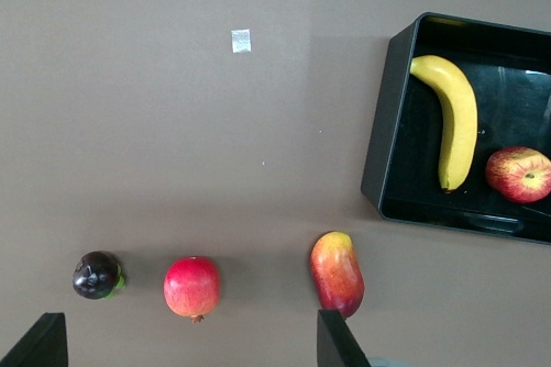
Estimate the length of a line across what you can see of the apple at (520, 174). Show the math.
True size ≈ 7.2 cm
Edge pixels: (520, 146), (520, 202)
Apparent size = 202 − 146 = 56 px
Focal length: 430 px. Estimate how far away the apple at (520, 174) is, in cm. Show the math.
Depth = focal length × true size / apparent size = 430 × 7.2 / 56 = 55.3 cm
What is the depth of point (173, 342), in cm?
62.6
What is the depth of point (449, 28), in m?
0.508
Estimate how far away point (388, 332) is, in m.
0.623
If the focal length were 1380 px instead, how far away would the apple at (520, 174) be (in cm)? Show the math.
Depth = focal length × true size / apparent size = 1380 × 7.2 / 56 = 177.4 cm
